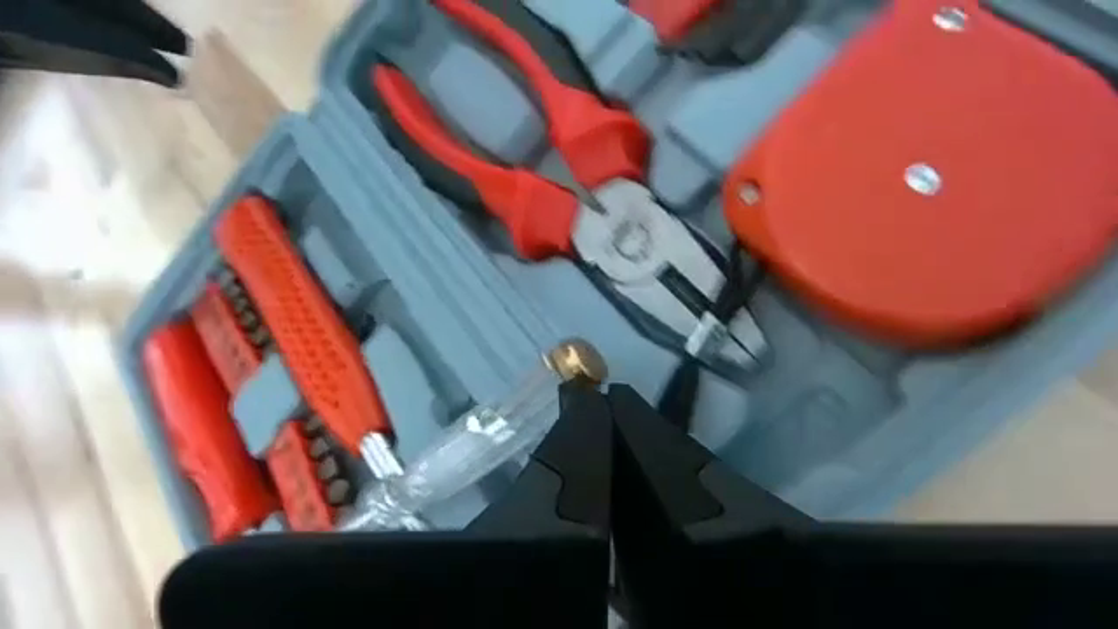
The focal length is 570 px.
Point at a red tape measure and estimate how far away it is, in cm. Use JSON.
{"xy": [937, 166], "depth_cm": 10.2}
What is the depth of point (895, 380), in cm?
11.4
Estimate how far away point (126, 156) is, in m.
0.286
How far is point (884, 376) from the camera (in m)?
0.117
